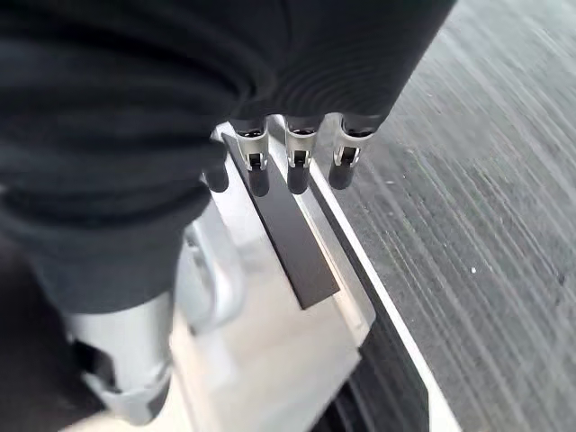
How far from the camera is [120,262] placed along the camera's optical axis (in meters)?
0.057

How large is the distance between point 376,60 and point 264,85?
0.107ft

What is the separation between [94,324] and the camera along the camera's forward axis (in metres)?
0.065

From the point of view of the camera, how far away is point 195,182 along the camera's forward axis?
62 mm

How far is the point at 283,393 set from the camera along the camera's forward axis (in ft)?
0.670

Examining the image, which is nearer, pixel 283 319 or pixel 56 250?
pixel 56 250

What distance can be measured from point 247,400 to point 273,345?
42 mm

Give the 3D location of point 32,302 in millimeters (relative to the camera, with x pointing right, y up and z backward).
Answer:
(-106, -32, -125)

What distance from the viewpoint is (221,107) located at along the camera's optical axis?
58mm

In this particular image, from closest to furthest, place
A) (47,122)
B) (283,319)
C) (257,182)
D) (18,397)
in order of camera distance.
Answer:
(47,122)
(18,397)
(257,182)
(283,319)

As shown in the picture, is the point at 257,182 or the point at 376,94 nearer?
the point at 376,94

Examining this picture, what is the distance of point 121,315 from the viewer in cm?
6.6

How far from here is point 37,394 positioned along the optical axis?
12.1cm

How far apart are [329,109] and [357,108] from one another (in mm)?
11

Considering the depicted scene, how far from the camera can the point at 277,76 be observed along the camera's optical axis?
0.226ft

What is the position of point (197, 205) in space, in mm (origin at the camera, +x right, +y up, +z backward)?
(-17, 6, -65)

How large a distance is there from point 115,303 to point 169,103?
0.045m
